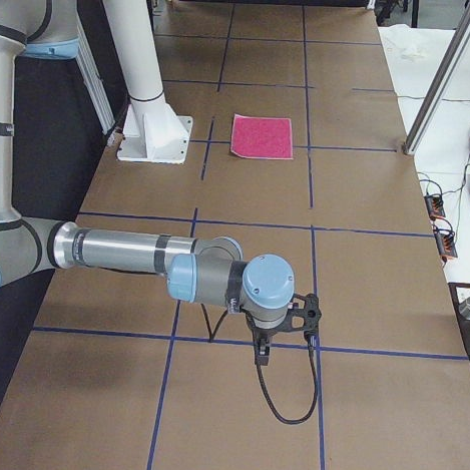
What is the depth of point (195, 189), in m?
1.334
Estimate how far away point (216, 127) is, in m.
1.531
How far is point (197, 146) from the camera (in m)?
1.461
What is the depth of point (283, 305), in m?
0.555
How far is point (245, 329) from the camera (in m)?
1.033
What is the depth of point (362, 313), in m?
1.067
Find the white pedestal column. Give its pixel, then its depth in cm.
(132, 34), 108.4 cm
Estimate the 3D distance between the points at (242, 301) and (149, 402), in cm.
54.4
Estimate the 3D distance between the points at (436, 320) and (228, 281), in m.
0.778
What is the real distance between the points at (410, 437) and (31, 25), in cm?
114.2
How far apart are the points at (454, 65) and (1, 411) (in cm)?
157.1
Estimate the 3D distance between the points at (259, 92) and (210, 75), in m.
0.260
